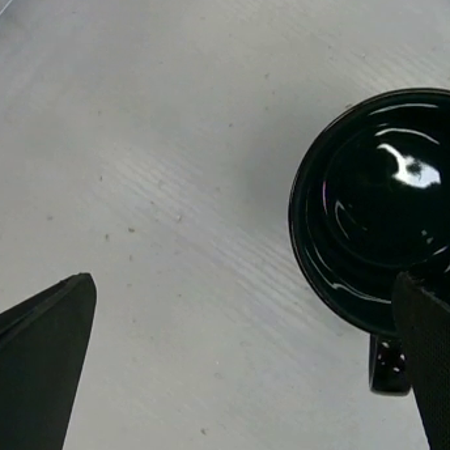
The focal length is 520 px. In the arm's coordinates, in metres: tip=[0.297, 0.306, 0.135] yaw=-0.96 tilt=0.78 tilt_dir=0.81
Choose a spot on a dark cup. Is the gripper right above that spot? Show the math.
Dark cup: at (421, 183)
Going straight down, the gripper lands at: (288, 216)
Offset right in the image: about 0.065 m
Offset up in the image: about 0.019 m
Image right, in the arm's axes = (cos(yaw), sin(yaw)) = (cos(-0.96), sin(-0.96)) = (0.574, -0.819)
Image up, in the arm's axes = (-sin(yaw), cos(yaw)) = (0.819, 0.574)
Move = offset right * image right + offset up * image up = 0.065 * (0.574, -0.819) + 0.019 * (0.819, 0.574) = (0.053, -0.042) m
Target = tip + move = (0.297, 0.306) + (0.053, -0.042) = (0.350, 0.264) m
Length of the move = sqrt(0.053^2 + (-0.042)^2) = 0.068 m
Lined up (within 0.02 m)? 0.068 >= 0.02, so no
